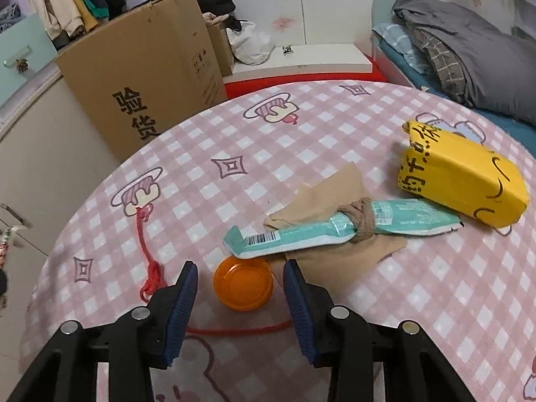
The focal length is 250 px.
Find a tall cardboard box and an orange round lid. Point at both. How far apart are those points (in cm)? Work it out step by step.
Tall cardboard box: at (146, 70), depth ≈ 60.7 cm
Orange round lid: at (242, 283), depth ≈ 12.3 cm
Offset in the image plane ≈ 50.9 cm
Depth offset = 60.7 − 12.3 = 48.4 cm
Distance = √(offset in the image plane² + depth offset²) = √(50.9² + 48.4²) = 70.2 cm
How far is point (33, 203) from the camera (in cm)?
56.2
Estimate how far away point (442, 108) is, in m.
0.177
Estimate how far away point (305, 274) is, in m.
0.121
